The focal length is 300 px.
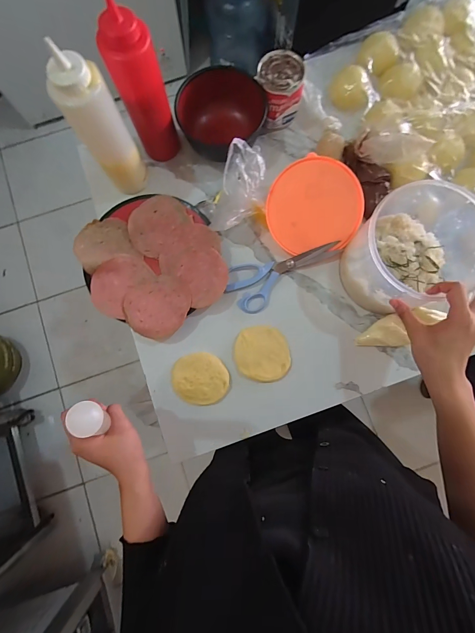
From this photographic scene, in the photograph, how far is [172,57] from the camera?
1395 millimetres

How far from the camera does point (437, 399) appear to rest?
0.344 metres

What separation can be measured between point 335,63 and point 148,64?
34.9cm

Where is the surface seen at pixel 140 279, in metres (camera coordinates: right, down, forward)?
(-0.161, -0.061, 0.490)

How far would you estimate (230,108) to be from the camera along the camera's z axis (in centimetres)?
49.7

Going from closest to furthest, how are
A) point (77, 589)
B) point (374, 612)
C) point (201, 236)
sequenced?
1. point (374, 612)
2. point (201, 236)
3. point (77, 589)

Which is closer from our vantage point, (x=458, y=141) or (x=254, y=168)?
(x=254, y=168)

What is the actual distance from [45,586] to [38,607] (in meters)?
0.057

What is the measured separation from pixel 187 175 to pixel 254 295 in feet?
0.828

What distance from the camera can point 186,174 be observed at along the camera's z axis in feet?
1.747

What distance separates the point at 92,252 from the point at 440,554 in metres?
0.525

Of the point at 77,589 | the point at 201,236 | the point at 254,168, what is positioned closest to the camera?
the point at 254,168

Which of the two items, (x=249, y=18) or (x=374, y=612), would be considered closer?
(x=374, y=612)

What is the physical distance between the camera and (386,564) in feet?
0.616

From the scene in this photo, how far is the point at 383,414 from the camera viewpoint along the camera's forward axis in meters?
1.330

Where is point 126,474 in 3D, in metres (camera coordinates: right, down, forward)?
(-0.127, 0.181, 0.339)

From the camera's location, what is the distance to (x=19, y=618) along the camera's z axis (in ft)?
2.851

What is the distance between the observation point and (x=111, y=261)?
477mm

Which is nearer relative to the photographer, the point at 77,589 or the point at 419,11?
the point at 419,11

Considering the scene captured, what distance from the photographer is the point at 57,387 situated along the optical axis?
1.296 metres

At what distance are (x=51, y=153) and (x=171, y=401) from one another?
63.72 inches

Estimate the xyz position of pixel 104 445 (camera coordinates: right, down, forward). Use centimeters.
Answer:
(-15.1, 14.7, 33.6)

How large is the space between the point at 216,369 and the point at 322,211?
30.0 centimetres
